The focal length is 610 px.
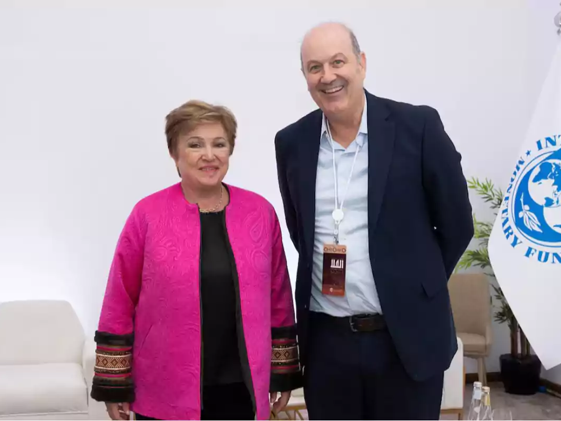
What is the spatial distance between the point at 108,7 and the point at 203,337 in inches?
133

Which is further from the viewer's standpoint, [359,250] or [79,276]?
[79,276]

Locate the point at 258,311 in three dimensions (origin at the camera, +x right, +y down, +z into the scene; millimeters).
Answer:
(-65, 302, 1828)

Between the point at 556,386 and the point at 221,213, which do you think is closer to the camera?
the point at 221,213

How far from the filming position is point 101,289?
4.45m

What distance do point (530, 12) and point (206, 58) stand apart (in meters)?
2.82

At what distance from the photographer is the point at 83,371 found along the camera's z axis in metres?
3.71

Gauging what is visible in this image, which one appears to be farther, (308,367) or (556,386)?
(556,386)

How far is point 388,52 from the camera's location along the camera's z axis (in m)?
5.01

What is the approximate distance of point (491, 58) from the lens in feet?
17.1

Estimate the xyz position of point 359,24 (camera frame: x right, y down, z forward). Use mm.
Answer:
(646, -1508, 4966)

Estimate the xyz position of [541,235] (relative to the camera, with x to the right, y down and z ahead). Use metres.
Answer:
(1.53, 0.15, 3.59)

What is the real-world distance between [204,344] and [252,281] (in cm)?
23

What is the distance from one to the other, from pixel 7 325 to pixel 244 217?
2.69m

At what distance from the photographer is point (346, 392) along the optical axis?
1.71 m

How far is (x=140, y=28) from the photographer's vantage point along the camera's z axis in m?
4.49

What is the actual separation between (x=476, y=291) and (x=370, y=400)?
3.35 m

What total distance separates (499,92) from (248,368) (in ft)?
13.9

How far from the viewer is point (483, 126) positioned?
5211 millimetres

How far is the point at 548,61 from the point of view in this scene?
505cm

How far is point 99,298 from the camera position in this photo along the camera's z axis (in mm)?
4458
